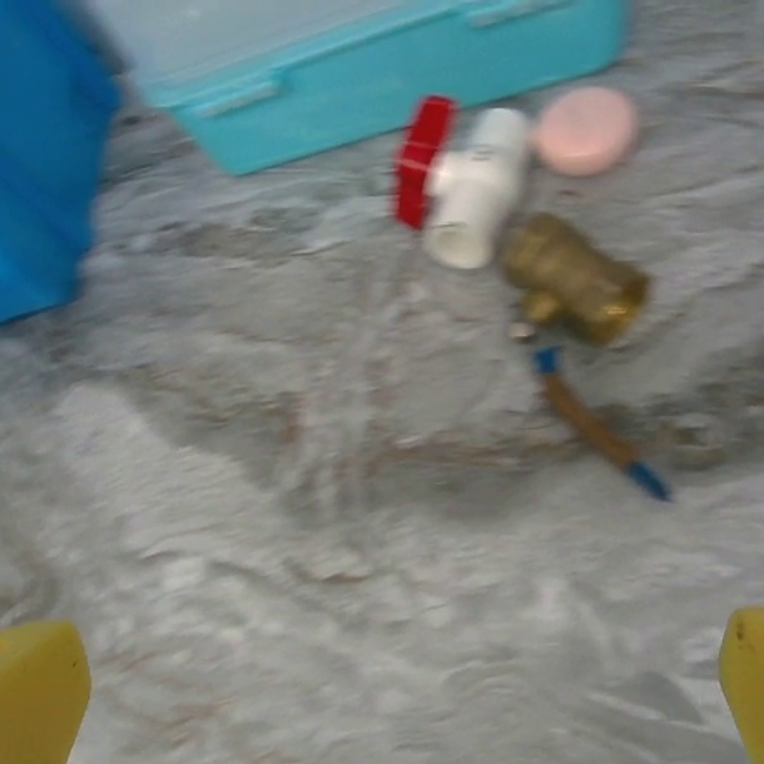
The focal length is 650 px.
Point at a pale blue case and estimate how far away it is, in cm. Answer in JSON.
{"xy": [363, 67], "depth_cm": 33.7}
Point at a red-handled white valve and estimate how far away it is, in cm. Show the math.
Position in the image: (453, 185)
Edge pixels: (396, 168), (518, 196)
Span in pixels = √((518 - 396)² + (196 - 168)²) = 125 px
Real span ≈ 6.0 cm
Depth = focal length × real span / span in pixels = 650 × 6.0 / 125 = 31.2 cm
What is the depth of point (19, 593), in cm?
33.3
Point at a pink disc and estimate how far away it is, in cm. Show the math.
Position in the image: (586, 132)
Edge pixels: (535, 131), (638, 131)
Span in pixels = 638 - 535 = 103 px
Real span ≈ 4.9 cm
Depth = focal length × real span / span in pixels = 650 × 4.9 / 103 = 30.9 cm
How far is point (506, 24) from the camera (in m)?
0.316
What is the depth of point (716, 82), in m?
0.325
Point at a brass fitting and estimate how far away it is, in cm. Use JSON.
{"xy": [578, 283], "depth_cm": 26.4}
